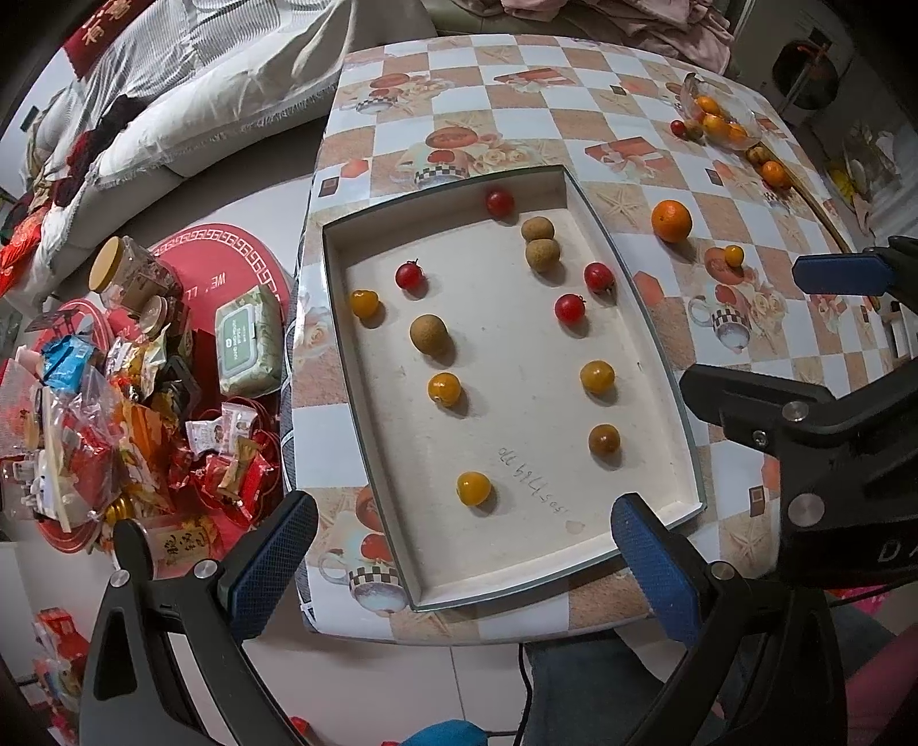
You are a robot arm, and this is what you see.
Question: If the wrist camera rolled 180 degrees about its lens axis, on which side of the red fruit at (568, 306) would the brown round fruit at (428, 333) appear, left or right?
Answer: right

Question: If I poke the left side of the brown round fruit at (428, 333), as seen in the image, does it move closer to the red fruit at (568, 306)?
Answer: yes

